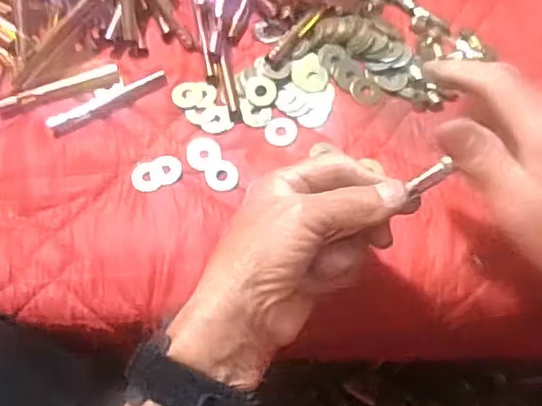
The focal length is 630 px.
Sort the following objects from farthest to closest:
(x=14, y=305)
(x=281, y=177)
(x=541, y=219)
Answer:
(x=14, y=305)
(x=281, y=177)
(x=541, y=219)

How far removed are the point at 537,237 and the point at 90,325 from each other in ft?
0.841

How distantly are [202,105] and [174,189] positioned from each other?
6.8 centimetres

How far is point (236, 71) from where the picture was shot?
0.465 m

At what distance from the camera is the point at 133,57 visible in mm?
457

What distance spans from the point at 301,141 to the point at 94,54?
0.167 m

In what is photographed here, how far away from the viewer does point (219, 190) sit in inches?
16.59

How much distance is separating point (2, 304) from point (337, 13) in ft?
1.025

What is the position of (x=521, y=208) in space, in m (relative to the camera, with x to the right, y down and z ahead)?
(0.116, 0.002, 0.304)

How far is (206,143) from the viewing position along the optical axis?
43.5cm

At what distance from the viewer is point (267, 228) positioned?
311 mm

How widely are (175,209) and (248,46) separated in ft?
0.468

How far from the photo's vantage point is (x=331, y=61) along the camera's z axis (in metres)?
0.460

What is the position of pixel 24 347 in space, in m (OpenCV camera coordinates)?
(-0.150, 0.088, 0.380)

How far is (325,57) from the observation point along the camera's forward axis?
0.461 meters

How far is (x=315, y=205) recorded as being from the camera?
315 millimetres

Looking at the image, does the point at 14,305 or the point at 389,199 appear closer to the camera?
the point at 389,199

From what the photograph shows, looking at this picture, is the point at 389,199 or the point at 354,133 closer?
the point at 389,199

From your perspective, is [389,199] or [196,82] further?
[196,82]

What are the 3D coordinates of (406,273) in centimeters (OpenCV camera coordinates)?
(8.3, 4.3, 40.2)

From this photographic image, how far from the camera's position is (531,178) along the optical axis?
0.990ft

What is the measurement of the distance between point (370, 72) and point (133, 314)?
0.779 ft

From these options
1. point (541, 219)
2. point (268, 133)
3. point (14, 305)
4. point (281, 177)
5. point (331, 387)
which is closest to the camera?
point (541, 219)
